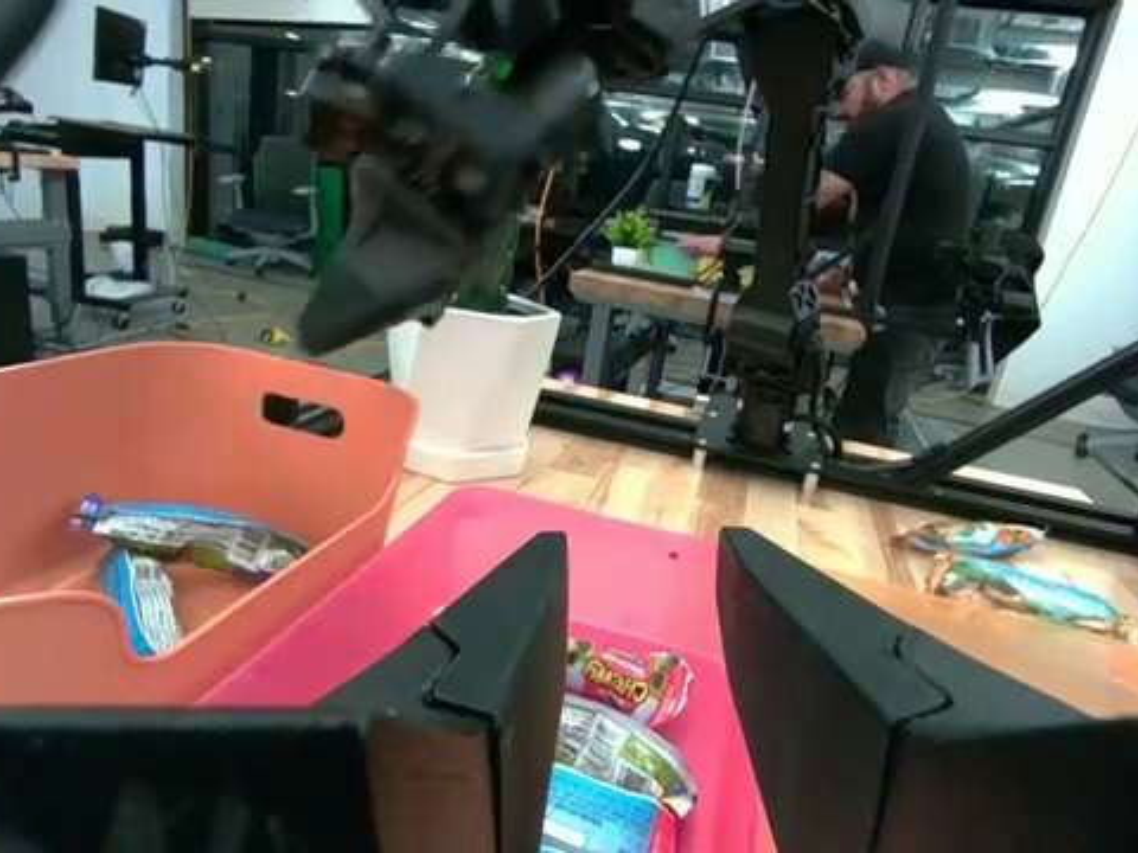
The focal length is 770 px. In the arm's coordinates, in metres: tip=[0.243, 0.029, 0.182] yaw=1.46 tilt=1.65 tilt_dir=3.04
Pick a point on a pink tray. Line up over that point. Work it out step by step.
Pink tray: pixel (638, 567)
Where the gripper would land: below the picture
Offset right in the picture ≈ 0.049 m
Offset up in the picture ≈ 0.320 m
Picture right, in the arm's axes = (cos(yaw), sin(yaw)) = (cos(1.46), sin(1.46)) = (0.111, 0.994)
Picture up, in the arm's axes = (-sin(yaw), cos(yaw)) = (-0.994, 0.111)
Move = offset right × picture right + offset up × picture up = 0.049 × (0.111, 0.994) + 0.320 × (-0.994, 0.111) = (-0.313, 0.084) m
Target = tip + move = (0.243, 0.029) + (-0.313, 0.084) = (-0.070, 0.113) m
Length of the move = √((-0.313)² + 0.084²) = 0.324 m
Lined up to begin with (within 0.02 m)? 0.324 ≥ 0.02, so no
